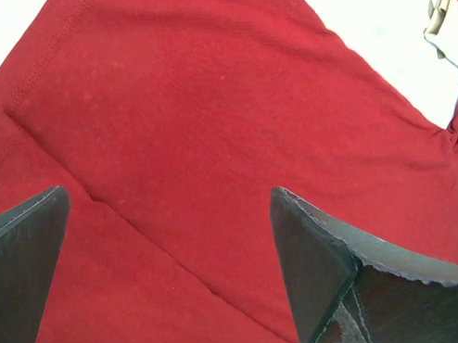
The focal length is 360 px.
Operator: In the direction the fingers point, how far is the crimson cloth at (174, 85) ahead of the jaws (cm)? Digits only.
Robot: 13.7
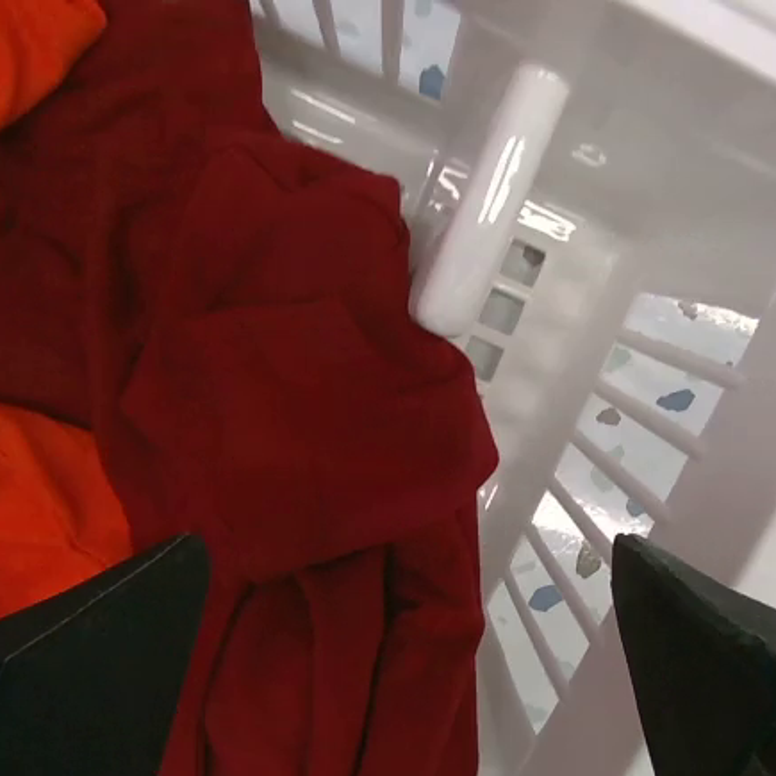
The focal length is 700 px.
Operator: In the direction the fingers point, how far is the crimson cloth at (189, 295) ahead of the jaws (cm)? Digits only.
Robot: 7.4
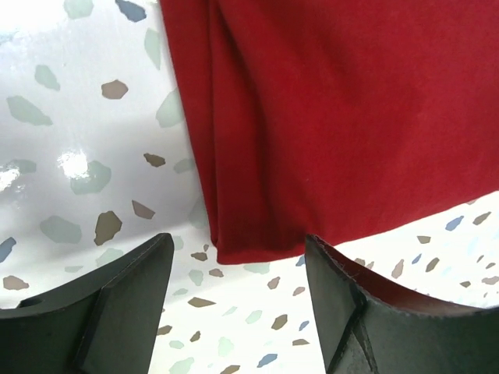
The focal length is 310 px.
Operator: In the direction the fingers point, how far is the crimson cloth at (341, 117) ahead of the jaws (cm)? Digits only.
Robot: 4.4
